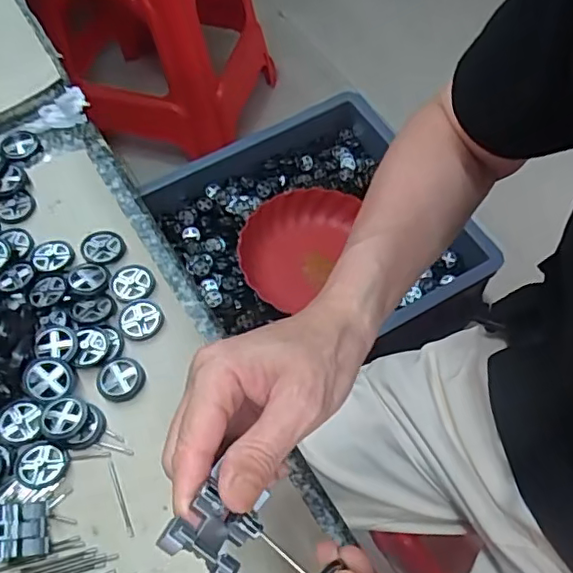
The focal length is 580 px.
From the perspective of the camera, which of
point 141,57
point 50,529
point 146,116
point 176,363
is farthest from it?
point 141,57

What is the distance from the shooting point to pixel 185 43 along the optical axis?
120.7cm

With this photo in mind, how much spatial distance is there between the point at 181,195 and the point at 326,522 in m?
0.732

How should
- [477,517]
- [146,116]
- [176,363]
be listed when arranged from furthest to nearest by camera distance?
[146,116] > [477,517] > [176,363]

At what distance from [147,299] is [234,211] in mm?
591

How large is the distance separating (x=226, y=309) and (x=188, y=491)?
650 mm

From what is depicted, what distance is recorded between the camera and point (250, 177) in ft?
3.207

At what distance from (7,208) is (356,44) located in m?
1.488

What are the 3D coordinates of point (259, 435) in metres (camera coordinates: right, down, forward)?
(-0.011, 0.063, 0.238)

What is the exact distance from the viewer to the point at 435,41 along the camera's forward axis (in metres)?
1.833

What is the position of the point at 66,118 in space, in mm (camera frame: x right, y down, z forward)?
(-165, -124, 470)

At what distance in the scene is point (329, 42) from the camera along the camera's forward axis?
1666mm

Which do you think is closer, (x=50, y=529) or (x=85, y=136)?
(x=50, y=529)

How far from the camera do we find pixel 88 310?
14.80 inches

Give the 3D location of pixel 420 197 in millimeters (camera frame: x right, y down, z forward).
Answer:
(80, -52, 346)

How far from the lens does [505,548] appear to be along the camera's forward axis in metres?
0.402

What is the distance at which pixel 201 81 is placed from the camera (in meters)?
1.273

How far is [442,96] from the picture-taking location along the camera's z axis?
39.7 centimetres

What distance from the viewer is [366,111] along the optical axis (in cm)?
99.9

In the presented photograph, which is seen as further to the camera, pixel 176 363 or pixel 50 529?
pixel 176 363

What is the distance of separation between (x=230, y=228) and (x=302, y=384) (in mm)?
718

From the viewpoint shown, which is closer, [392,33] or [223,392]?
[223,392]

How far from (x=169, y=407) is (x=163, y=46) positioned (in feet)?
3.301
